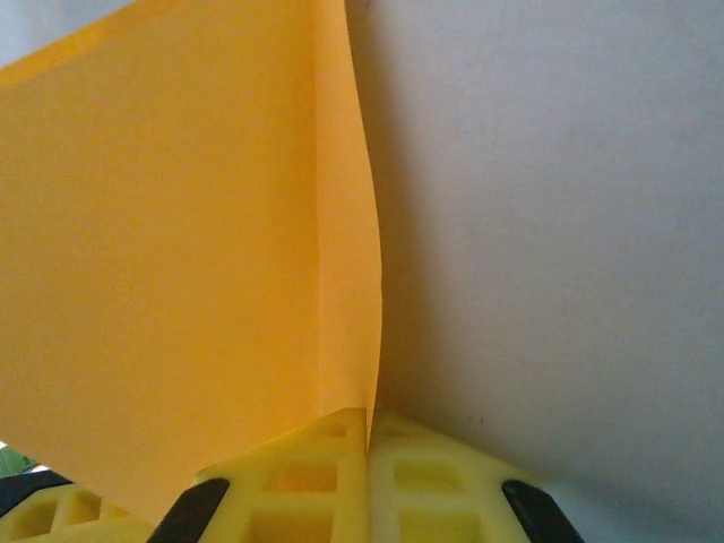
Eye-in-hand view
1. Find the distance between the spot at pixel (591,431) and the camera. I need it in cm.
6.3 cm
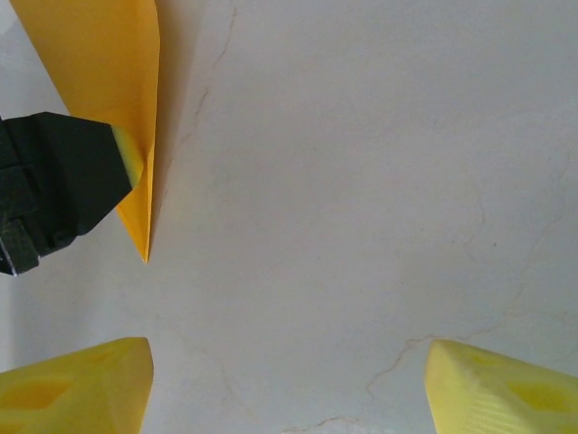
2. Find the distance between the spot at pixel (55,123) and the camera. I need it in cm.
17.5 cm
